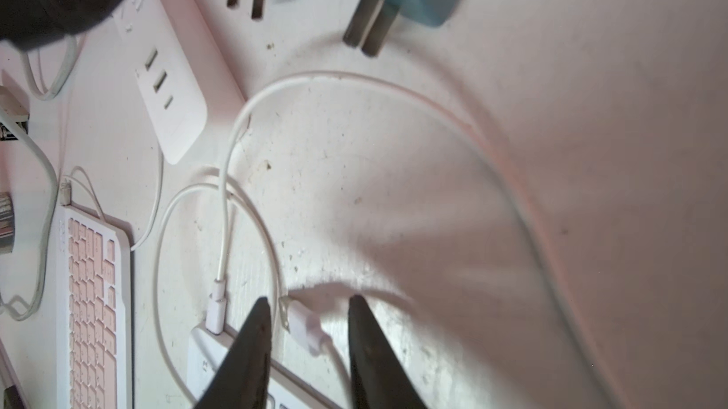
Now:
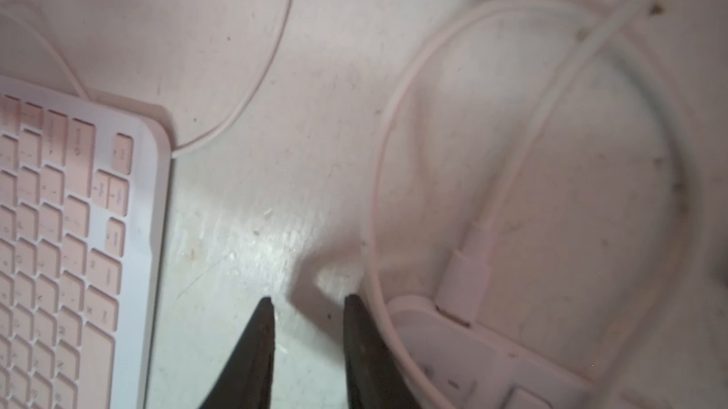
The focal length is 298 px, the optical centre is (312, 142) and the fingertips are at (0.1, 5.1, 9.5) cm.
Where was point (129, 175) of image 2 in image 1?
[114, 262]
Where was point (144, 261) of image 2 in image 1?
[122, 310]
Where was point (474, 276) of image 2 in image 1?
[216, 310]
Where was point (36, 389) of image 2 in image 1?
[90, 396]
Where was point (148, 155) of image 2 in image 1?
[118, 251]
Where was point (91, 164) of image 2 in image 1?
[102, 256]
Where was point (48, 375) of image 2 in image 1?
[94, 385]
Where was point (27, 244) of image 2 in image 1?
[84, 303]
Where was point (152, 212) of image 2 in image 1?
[121, 282]
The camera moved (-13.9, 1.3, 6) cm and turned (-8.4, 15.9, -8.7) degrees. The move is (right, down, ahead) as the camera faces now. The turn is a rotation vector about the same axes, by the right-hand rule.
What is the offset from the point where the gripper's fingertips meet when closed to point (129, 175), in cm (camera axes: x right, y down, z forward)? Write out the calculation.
Same point in image 1: (114, 262)
Lens distortion: small
Without the rotation = (114, 262) rotated by (8.4, -15.9, 8.7) degrees = (-40, 195)
Parallax in x = -40 - 129 = -169 px
Pixels from centre = -40 - 312 = -352 px
Depth = (focal length * move right - pixels from centre * move ahead) / parallax = (298 * (-13.9) - (-352) * 6) / (-169) = (-4142.2 - (-2112)) / (-169) = -2030.2 / (-169) = 12.0 cm
Right of the camera = (x - centre x) * depth / focal length = (129 - 312) * 12.0 / 298 = -7.4 cm
Down from the camera = (y - centre y) * depth / focal length = (175 - 142) * 12.0 / 298 = 1.3 cm
From the fingertips = (right, down, depth) - fingertips = (-7.4, 1.3, 12.0) - (0.1, 5.1, 9.5) = (-7.5, -3.8, 2.5) cm
Between the fingers? no
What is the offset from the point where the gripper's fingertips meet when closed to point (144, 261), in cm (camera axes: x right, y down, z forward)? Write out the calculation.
Same point in image 1: (122, 310)
Lens distortion: small
Without the rotation = (122, 310) rotated by (8.4, -15.9, 8.7) degrees = (-29, 250)
Parallax in x = -29 - 144 = -173 px
Pixels from centre = -29 - 312 = -341 px
Depth = (focal length * move right - pixels from centre * move ahead) / parallax = (298 * (-13.9) - (-341) * 6) / (-173) = (-4142.2 - (-2046)) / (-173) = -2096.2 / (-173) = 12.1 cm
Right of the camera: about -6.8 cm
Down from the camera: about 4.5 cm
From the fingertips = (right, down, depth) - fingertips = (-6.8, 4.5, 12.1) - (0.1, 5.1, 9.5) = (-6.9, -0.6, 2.6) cm
Between the fingers? no
